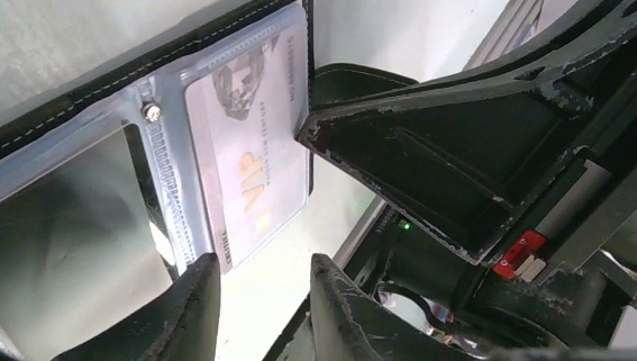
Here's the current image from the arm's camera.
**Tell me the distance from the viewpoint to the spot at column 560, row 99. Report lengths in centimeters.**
16 centimeters

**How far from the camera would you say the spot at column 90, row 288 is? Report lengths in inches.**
5 inches

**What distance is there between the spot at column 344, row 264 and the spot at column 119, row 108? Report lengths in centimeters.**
23 centimeters

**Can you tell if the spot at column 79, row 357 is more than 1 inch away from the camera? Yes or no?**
yes

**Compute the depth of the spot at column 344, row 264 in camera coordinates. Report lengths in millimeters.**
331 millimeters

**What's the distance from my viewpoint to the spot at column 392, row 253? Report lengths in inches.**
14 inches

